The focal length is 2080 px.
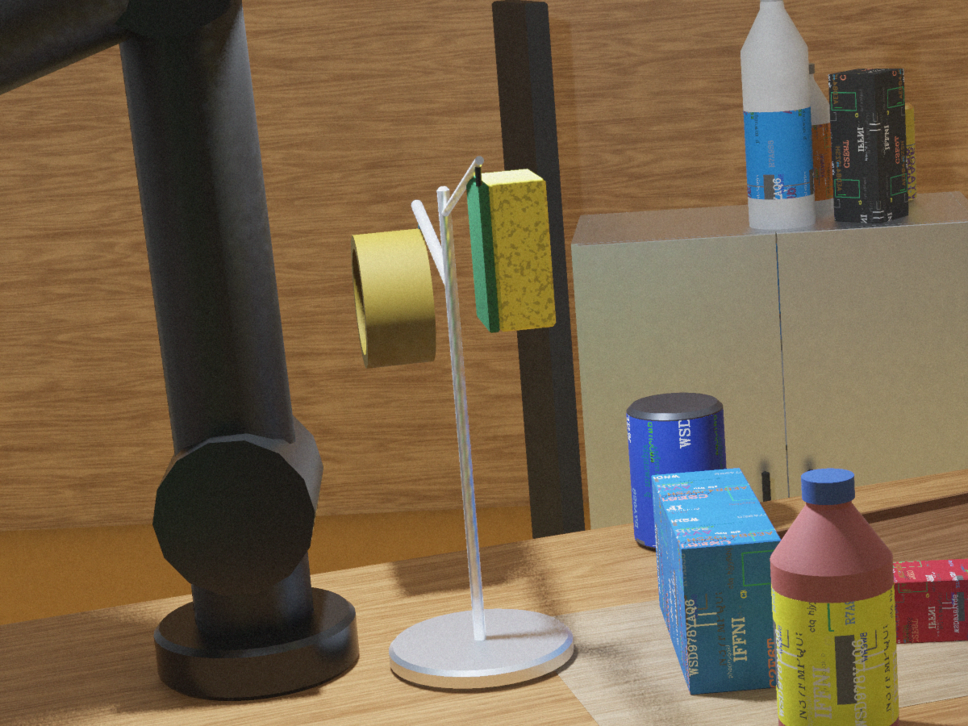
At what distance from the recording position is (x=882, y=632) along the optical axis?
3.863ft

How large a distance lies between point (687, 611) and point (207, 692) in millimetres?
319

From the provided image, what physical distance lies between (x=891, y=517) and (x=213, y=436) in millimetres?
568

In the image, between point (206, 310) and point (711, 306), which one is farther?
point (711, 306)

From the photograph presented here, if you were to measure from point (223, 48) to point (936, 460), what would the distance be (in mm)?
1677

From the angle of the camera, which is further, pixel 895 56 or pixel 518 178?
pixel 895 56

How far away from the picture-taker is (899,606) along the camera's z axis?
4.438 feet

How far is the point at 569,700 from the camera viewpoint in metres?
1.308

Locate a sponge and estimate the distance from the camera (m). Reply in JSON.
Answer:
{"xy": [511, 251], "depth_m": 1.176}

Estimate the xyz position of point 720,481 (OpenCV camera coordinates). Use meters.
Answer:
(0.161, 0.081, 1.415)

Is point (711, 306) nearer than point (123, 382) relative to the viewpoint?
Yes

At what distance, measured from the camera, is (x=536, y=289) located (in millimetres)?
1182

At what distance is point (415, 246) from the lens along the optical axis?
144.9 cm

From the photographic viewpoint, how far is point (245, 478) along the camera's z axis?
132.9 centimetres

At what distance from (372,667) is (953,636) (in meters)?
0.384

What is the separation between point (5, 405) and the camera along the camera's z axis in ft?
13.956

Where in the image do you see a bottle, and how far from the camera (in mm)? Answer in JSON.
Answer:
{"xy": [834, 612], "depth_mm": 1166}

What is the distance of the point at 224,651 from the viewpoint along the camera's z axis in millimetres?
1346

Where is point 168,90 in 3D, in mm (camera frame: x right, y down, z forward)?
(-196, -169, 1293)
